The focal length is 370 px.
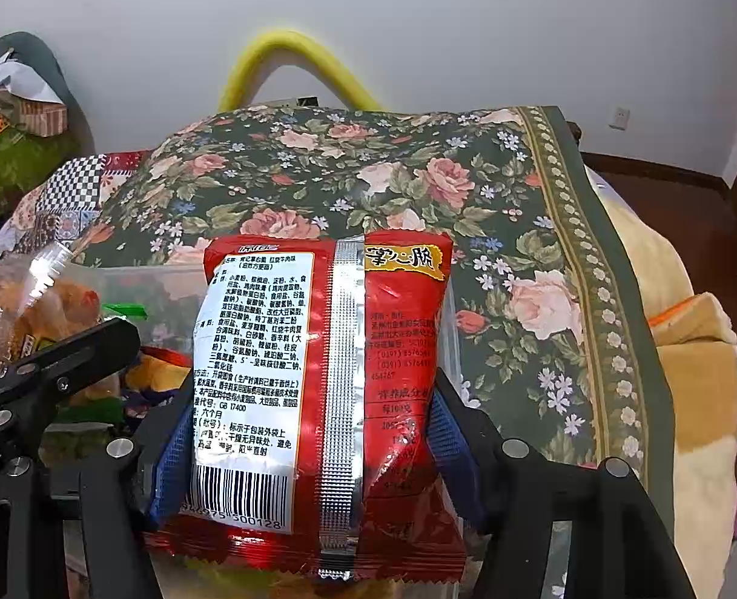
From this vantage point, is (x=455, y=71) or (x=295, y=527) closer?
(x=295, y=527)

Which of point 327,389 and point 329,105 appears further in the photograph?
point 329,105

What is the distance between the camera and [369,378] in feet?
0.317

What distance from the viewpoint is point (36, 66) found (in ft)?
2.437

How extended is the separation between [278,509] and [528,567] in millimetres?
61

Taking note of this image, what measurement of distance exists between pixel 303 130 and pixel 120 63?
1.088 metres

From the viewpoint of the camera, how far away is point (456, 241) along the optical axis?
290mm

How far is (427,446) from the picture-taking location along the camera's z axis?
0.093 m

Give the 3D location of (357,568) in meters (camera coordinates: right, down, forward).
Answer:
(0.000, 0.073, 0.083)

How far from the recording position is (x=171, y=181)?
335 millimetres

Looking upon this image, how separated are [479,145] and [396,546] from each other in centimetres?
36.3

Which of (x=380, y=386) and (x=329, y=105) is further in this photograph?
(x=329, y=105)

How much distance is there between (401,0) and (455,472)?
3.975ft

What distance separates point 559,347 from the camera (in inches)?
8.31

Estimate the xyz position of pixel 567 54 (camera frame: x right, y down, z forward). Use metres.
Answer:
(0.716, -0.803, 0.943)

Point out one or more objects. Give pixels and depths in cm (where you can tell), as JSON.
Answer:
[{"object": "red noodle packet", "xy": [324, 378], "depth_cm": 9.6}, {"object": "bin", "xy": [166, 284]}]

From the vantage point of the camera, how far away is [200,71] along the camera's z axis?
39.76 inches

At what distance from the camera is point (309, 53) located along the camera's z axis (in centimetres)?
98.0
